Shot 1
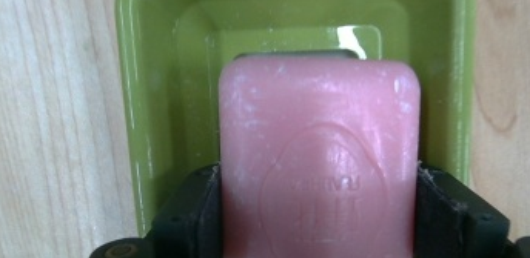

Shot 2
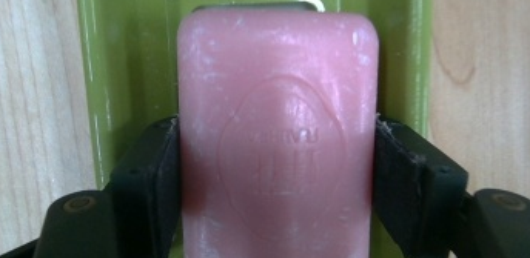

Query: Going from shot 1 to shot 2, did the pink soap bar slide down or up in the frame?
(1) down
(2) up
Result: 2
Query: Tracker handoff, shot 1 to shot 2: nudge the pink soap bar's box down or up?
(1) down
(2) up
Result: 2
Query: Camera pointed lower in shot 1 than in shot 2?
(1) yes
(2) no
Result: 2
